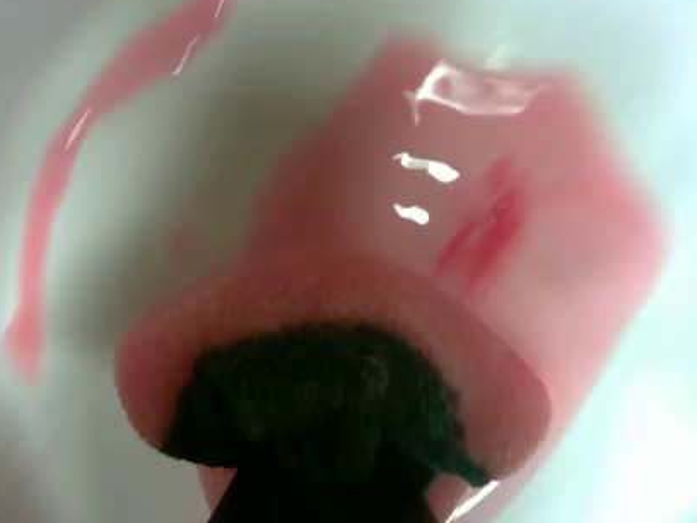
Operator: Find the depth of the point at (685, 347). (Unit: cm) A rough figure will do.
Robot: approximately 11 centimeters
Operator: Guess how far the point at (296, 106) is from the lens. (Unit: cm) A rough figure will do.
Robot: approximately 9 centimeters
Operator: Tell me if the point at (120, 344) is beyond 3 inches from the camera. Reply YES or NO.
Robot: YES
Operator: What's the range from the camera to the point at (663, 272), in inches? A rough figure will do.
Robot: approximately 4 inches
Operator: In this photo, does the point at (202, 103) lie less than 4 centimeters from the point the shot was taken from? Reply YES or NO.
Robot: NO
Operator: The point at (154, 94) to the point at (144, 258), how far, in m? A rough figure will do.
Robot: approximately 0.03 meters
